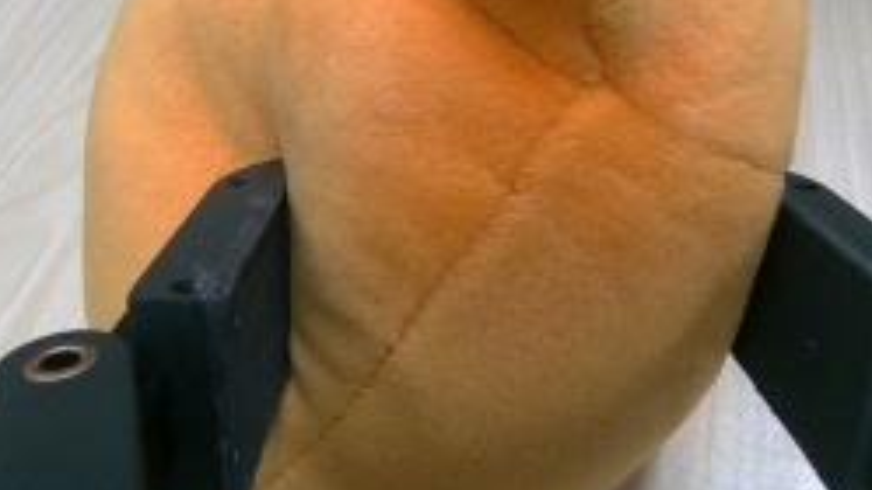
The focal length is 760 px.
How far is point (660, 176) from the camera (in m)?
0.075
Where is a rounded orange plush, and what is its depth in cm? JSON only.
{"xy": [467, 1], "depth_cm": 7.3}
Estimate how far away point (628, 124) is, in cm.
7.4
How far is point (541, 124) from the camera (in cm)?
7.3
